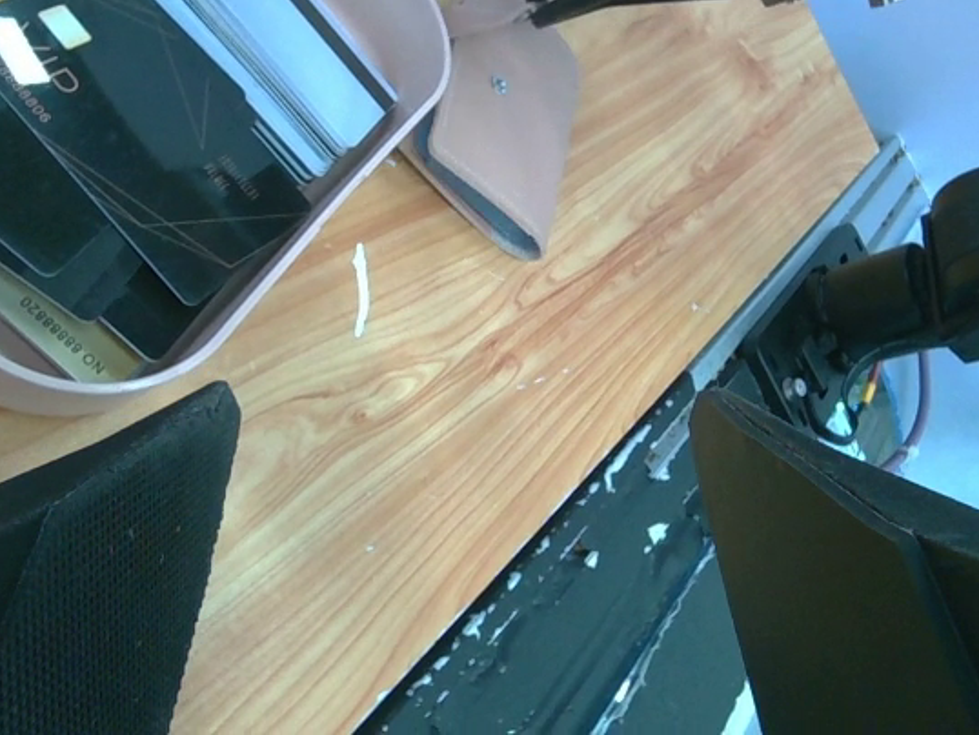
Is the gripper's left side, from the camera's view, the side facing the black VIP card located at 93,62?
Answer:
yes
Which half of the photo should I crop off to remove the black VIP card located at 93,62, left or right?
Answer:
left
